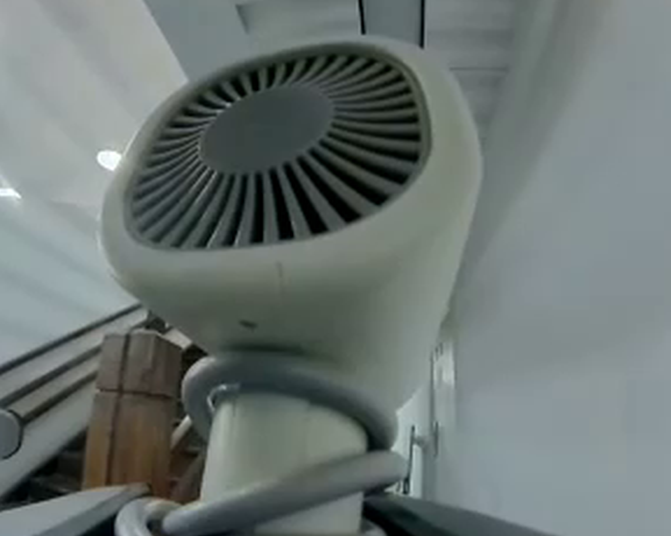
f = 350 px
The distance from the camera to the point at (x=175, y=369) is 82 centimeters.
Of the point at (x=40, y=327) and the point at (x=89, y=304), the camera is farther from the point at (x=89, y=304).
As for the point at (x=40, y=343) and the point at (x=64, y=297), the farther away is the point at (x=64, y=297).
The depth of the point at (x=1, y=334) is 138 centimeters.
